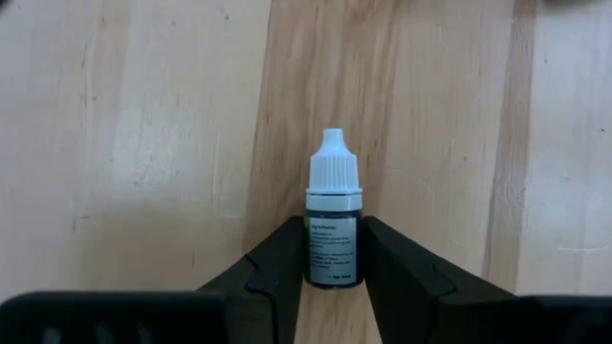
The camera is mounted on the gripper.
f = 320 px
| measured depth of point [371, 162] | 95 mm |
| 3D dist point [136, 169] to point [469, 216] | 100 mm |
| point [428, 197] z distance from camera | 99 mm |
